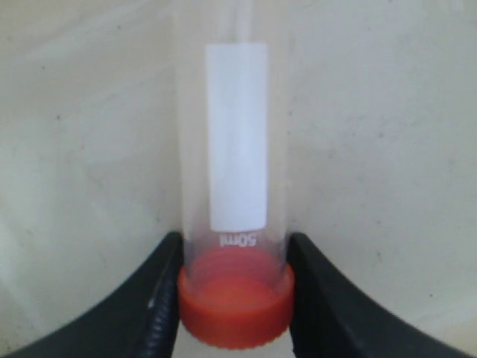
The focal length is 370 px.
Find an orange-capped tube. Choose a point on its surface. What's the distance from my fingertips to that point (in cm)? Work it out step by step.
Where the fingertips would meet: at (235, 261), depth ≈ 12.0 cm
Orange-capped tube: at (235, 279), depth ≈ 9.0 cm
Forward = object depth - fingertip depth = 9.0 - 12.0 = -3.0 cm
Right of the fingertips ≈ 0.0 cm
Down from the fingertips ≈ -0.3 cm
Distance = √(forward² + right² + down²) = √((-3.0)² + 0.0² + (-0.3)²) = 3.0 cm
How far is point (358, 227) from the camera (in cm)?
12.2
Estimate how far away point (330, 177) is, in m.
0.116
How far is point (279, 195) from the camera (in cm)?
11.2
